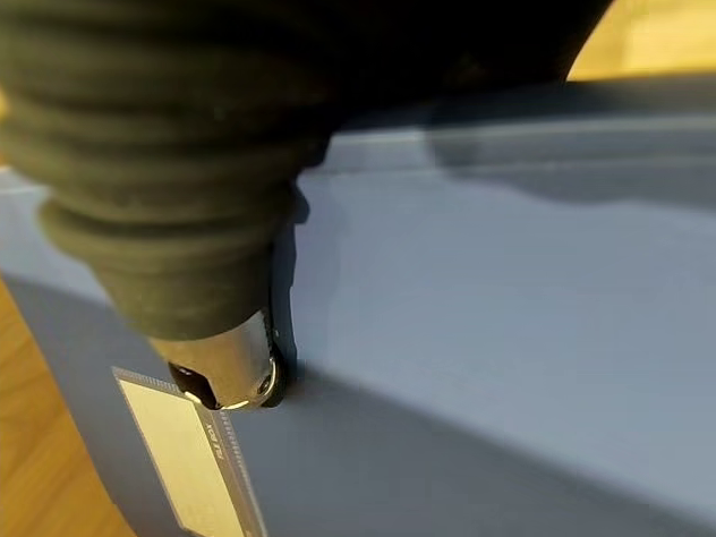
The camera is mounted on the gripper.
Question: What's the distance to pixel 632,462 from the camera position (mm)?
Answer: Its depth is about 147 mm.

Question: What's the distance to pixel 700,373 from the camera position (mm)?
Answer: Its depth is about 124 mm.

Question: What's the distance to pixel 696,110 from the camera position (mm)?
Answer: Its depth is about 102 mm.

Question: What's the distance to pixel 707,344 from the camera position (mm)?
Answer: Its depth is about 120 mm.

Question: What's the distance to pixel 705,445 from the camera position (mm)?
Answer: Its depth is about 134 mm.

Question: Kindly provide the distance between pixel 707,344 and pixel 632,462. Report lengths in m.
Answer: That's roughly 0.061 m.

